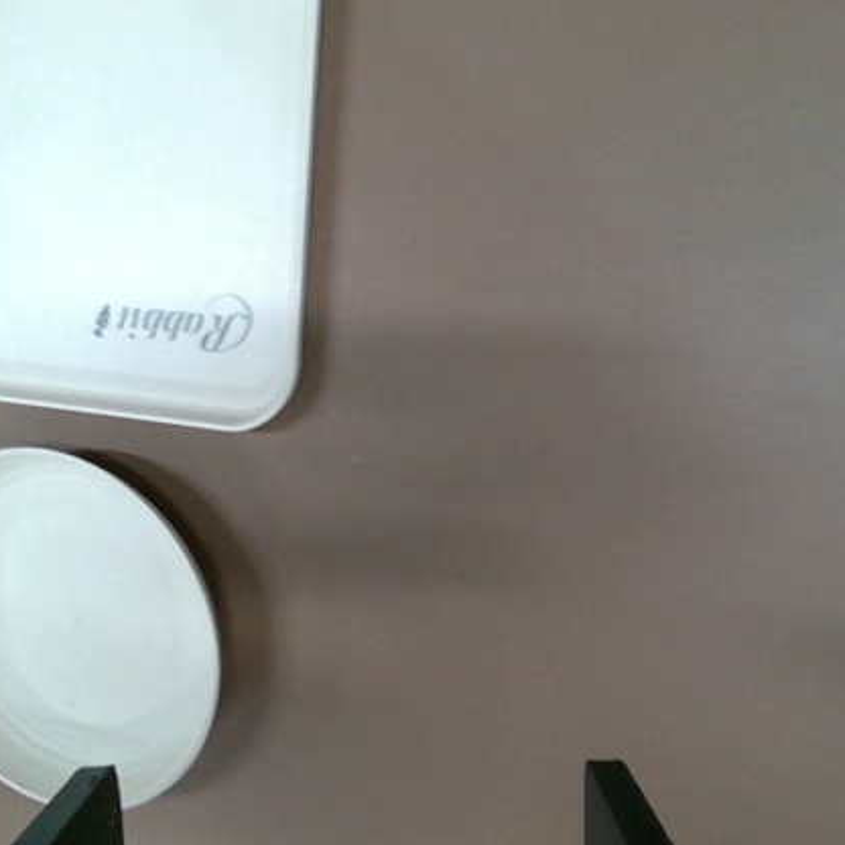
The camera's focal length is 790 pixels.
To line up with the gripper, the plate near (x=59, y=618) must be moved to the right in this image.
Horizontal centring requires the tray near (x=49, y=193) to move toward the right.
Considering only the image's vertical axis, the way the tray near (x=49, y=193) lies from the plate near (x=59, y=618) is up.
